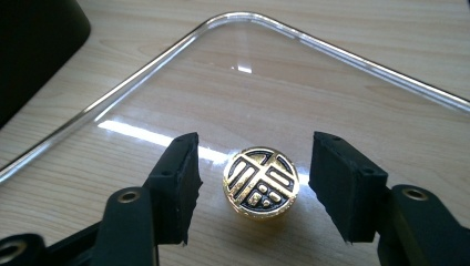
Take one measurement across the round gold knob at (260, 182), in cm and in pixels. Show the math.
Real span: about 2.8 cm
Opposite edges: (244, 149), (277, 215)
Span in pixels = sqrt((277 - 244)^2 + (215 - 149)^2) = 74 px
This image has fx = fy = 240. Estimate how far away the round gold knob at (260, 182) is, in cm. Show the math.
Depth = focal length * real span / span in pixels = 240 * 2.8 / 74 = 9.1 cm
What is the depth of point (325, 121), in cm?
15.4
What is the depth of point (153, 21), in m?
0.22
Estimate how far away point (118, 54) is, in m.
0.20
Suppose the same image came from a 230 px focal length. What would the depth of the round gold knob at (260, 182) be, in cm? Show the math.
Depth = focal length * real span / span in pixels = 230 * 2.8 / 74 = 8.7 cm
